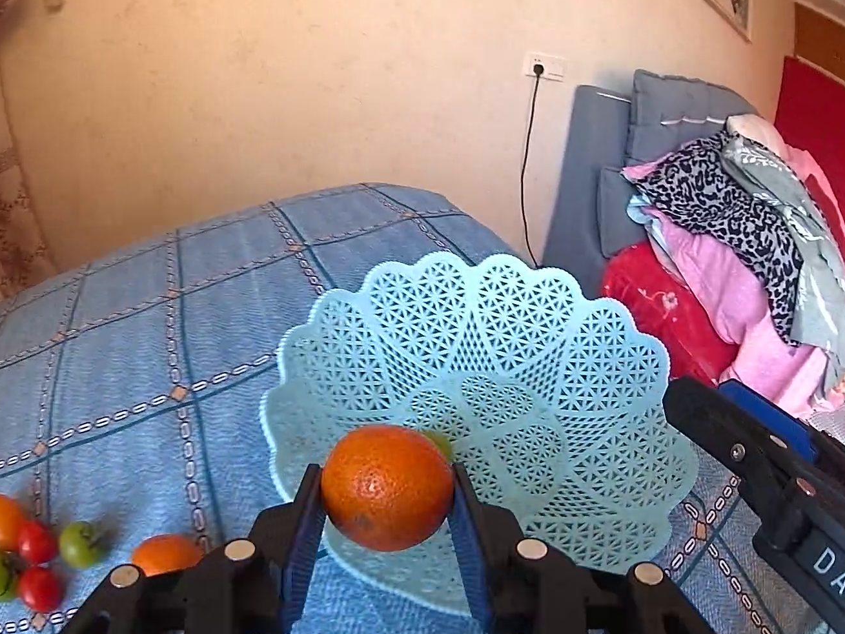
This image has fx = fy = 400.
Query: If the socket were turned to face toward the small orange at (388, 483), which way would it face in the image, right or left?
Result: left
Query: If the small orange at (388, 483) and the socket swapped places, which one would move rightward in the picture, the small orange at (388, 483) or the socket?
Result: the small orange
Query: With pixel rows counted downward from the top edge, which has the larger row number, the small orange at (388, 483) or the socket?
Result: the small orange
